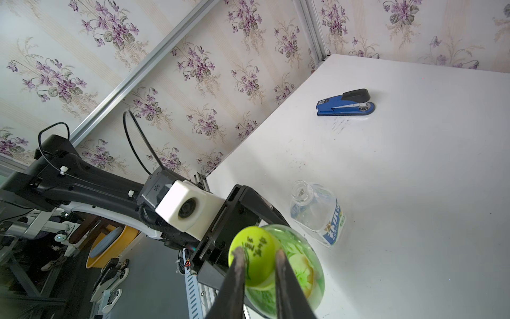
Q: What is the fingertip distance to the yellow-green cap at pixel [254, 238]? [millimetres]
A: 11
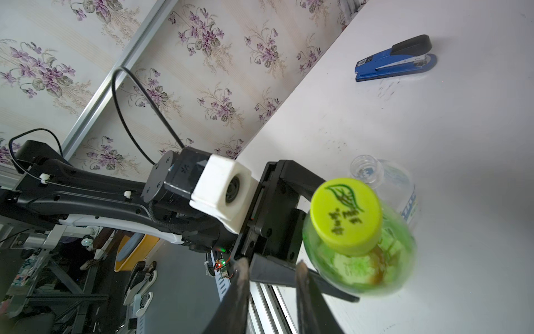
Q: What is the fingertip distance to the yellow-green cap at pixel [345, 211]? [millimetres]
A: 49
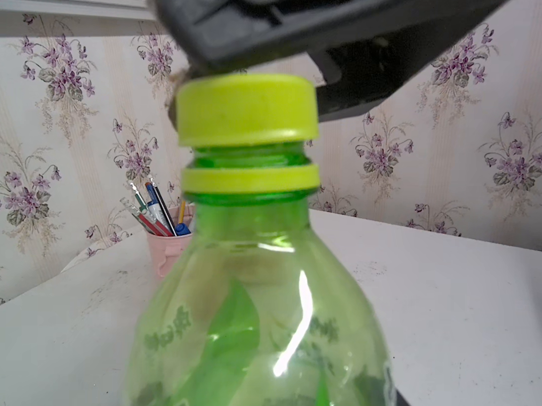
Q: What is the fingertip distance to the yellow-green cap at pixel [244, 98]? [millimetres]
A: 77
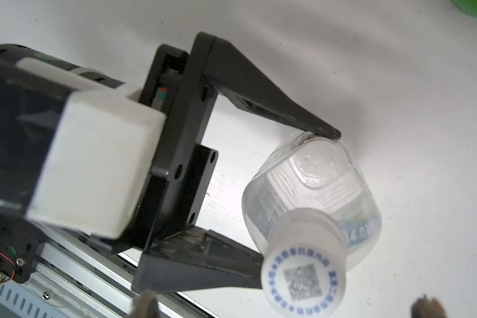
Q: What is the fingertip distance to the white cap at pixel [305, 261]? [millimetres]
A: 17
